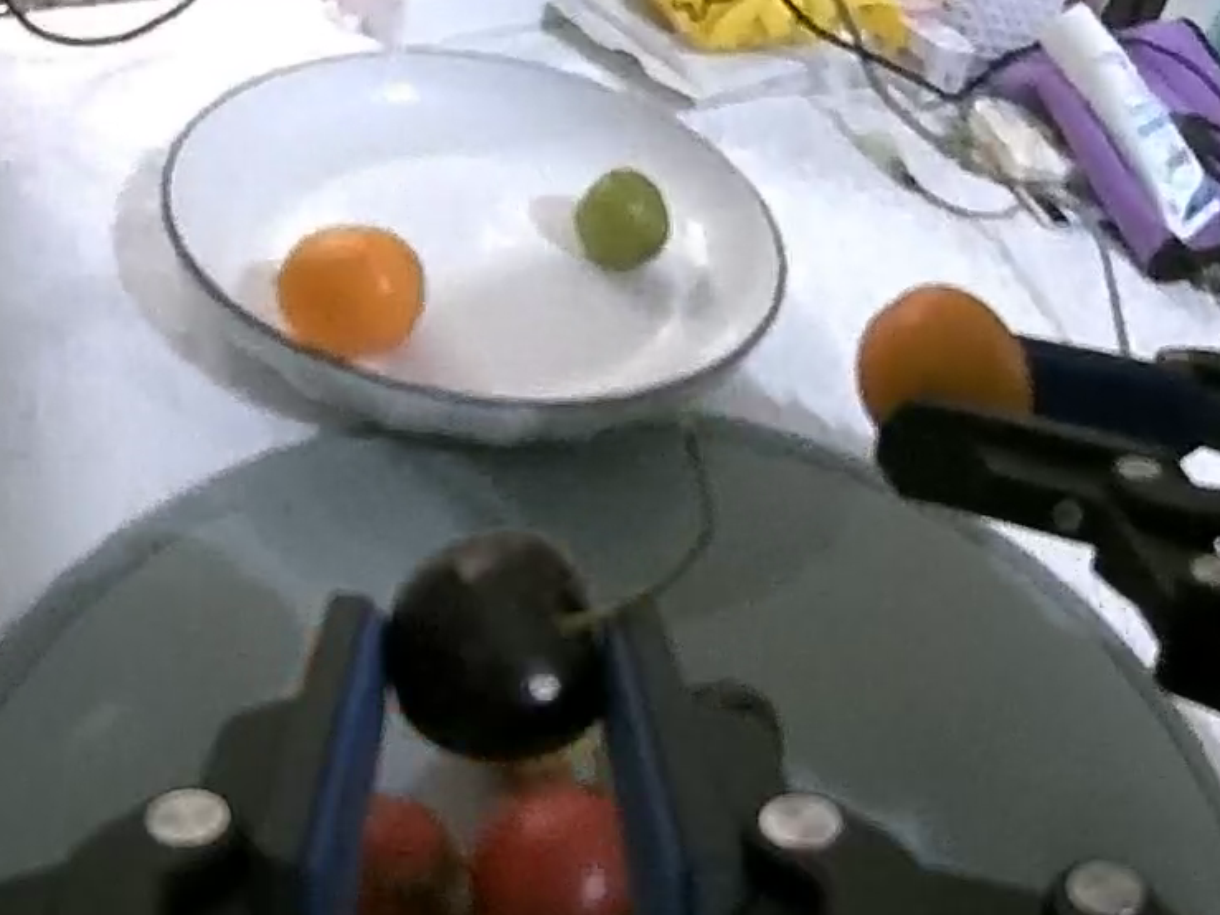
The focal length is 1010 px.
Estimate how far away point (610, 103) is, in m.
0.34
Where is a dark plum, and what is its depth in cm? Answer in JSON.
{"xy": [492, 638], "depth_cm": 11.1}
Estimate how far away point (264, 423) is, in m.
0.25
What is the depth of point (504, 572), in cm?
11.7
